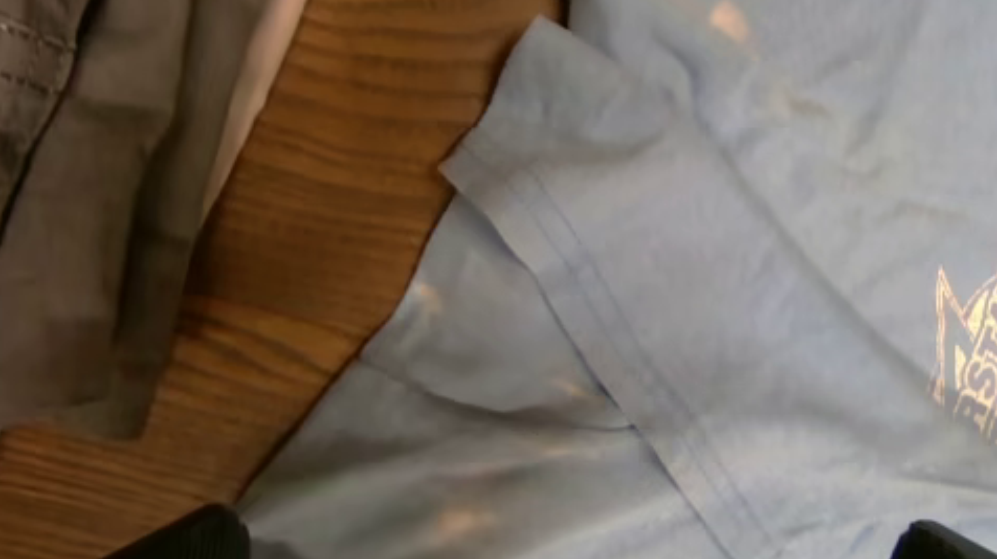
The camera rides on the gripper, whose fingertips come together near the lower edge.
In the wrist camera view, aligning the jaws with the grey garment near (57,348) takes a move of 9.9 cm left and 0.7 cm up.
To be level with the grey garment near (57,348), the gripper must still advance 4.3 cm.
